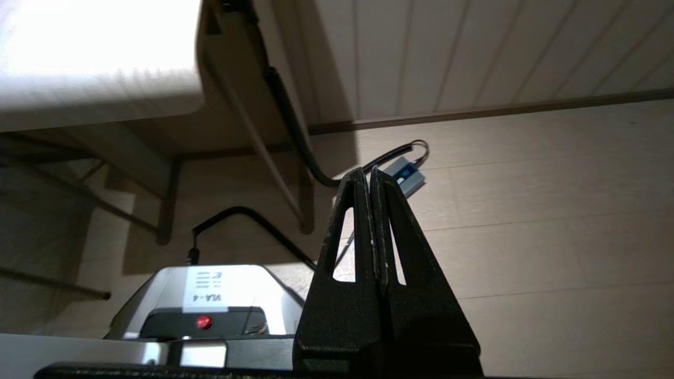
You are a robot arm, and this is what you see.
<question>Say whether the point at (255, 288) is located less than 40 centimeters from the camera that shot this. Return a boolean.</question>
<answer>False</answer>
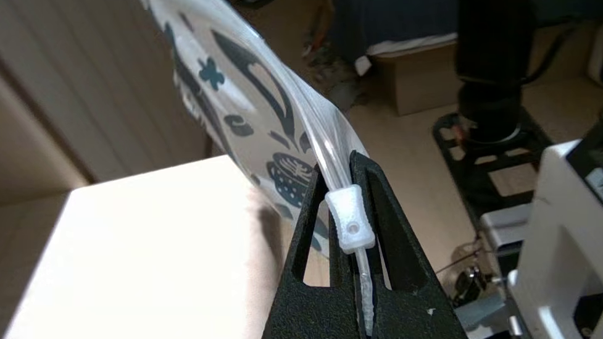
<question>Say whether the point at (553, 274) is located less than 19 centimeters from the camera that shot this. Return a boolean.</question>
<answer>False</answer>
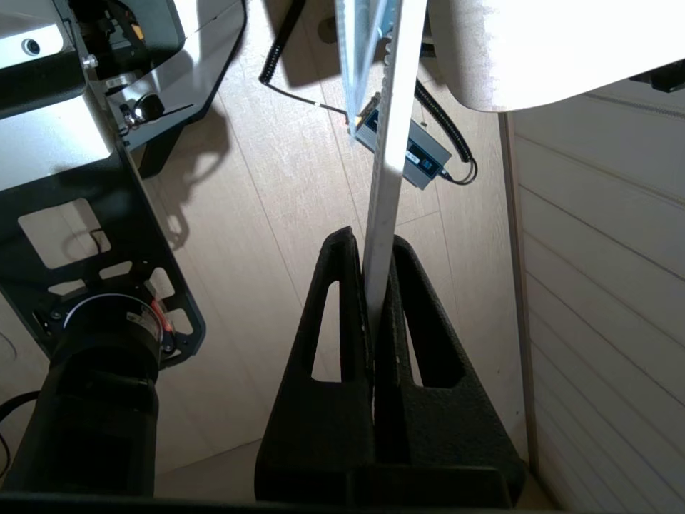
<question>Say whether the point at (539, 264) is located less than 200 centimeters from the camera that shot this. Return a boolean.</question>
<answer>True</answer>
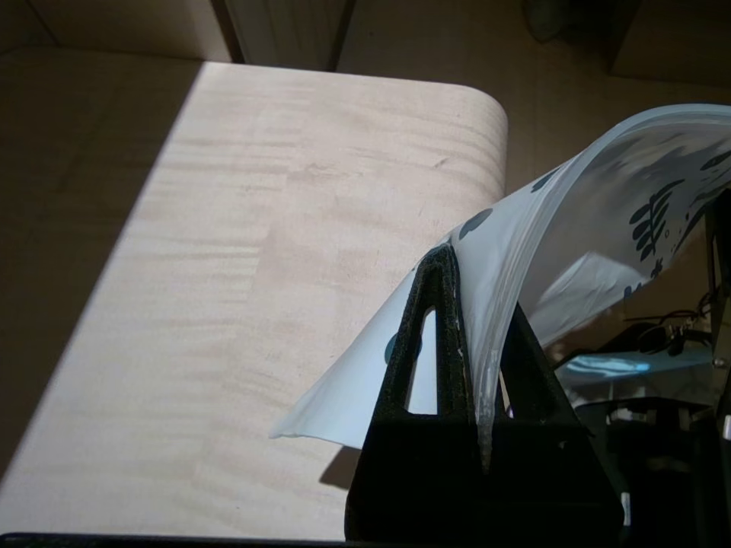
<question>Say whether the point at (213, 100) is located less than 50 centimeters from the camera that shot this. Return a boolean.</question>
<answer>True</answer>
